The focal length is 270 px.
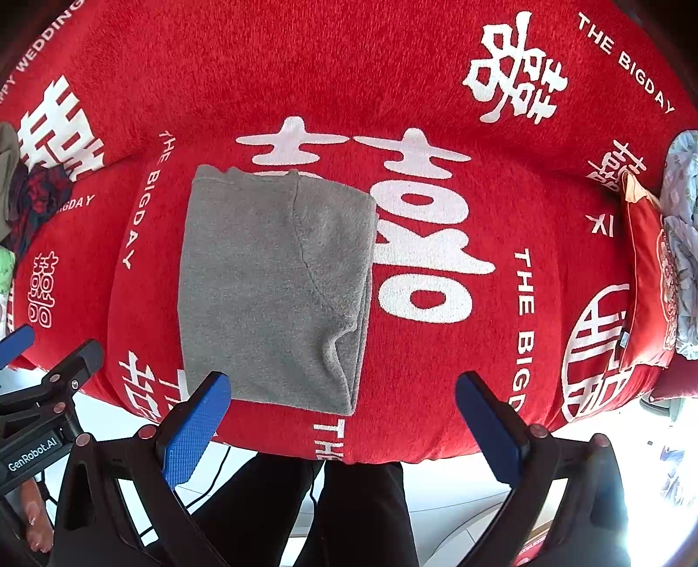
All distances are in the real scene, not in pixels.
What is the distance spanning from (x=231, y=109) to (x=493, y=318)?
1.624 feet

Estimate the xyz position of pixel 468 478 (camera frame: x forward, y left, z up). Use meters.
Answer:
(0.805, -0.501, -0.725)

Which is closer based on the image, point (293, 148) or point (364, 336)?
point (364, 336)

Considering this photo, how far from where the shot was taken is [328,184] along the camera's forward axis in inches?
11.98

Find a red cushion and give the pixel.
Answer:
(650,279)

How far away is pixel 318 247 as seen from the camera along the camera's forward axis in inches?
11.07

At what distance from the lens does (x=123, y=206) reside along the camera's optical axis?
0.373 meters

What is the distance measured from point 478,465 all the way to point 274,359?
100.9 centimetres

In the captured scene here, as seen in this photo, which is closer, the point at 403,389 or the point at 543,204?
the point at 403,389

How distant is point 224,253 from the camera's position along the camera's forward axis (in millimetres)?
279

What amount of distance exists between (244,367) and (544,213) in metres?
0.536

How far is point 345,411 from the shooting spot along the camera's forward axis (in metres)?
0.261

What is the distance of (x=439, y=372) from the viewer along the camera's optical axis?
0.311 m

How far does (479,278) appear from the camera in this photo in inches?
12.91

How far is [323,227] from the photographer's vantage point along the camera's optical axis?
0.284m

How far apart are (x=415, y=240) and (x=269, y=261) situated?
7.22 inches

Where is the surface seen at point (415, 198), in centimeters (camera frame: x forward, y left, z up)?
(34.7, -10.1, 13.6)
